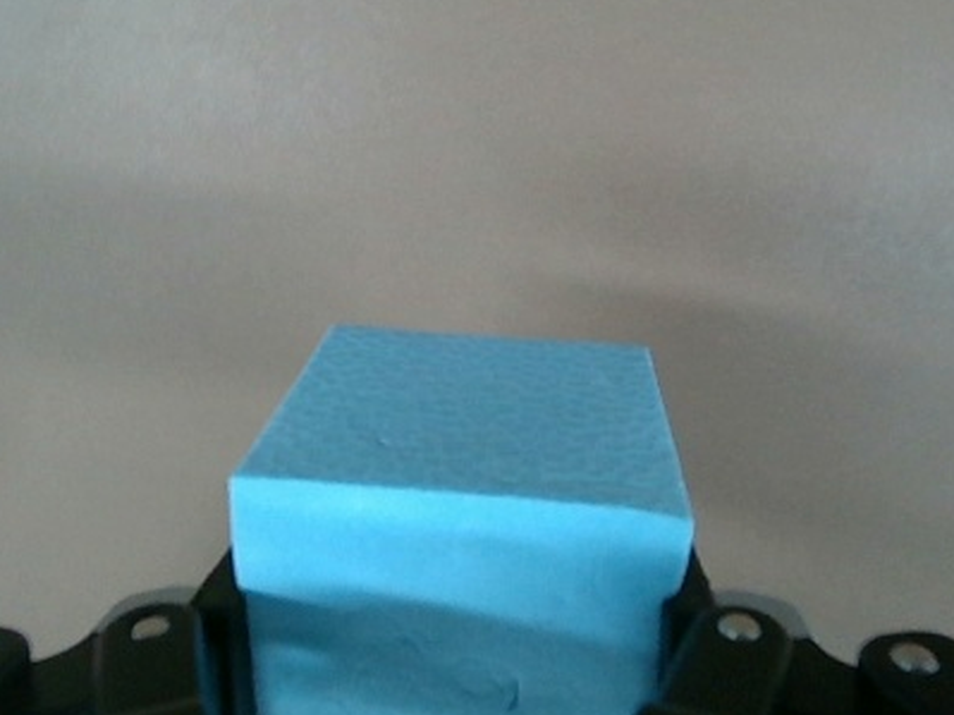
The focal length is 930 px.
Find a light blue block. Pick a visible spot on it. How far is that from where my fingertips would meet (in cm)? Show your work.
Where the fingertips would meet: at (468, 573), depth ≈ 16.4 cm
Light blue block: at (462, 524), depth ≈ 11.5 cm
Forward = object depth − fingertip depth = 11.5 − 16.4 = -4.9 cm
Right of the fingertips ≈ 0.2 cm
Down from the fingertips ≈ -2.5 cm
Distance = √(forward² + right² + down²) = √((-4.9)² + 0.2² + (-2.5)²) = 5.5 cm
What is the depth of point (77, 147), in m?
0.32
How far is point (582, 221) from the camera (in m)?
0.33
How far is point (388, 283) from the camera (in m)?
0.33
